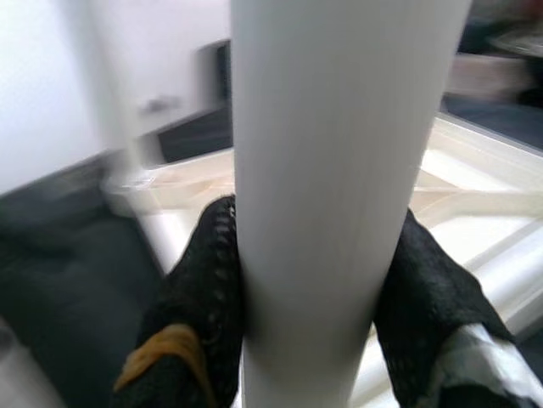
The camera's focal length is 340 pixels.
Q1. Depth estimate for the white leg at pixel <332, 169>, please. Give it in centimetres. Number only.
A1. 5.3

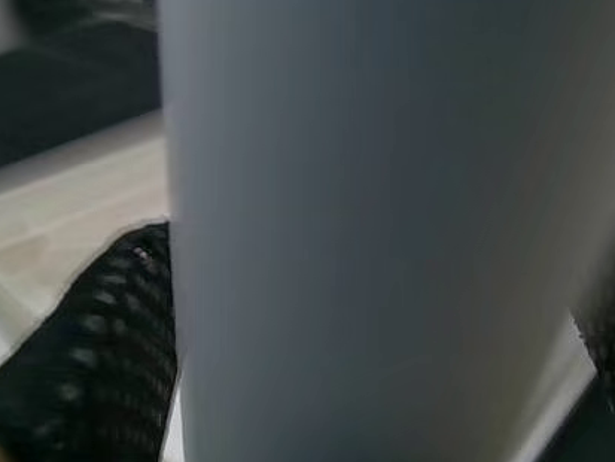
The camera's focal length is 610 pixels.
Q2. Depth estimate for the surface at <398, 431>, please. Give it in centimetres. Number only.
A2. 6.0

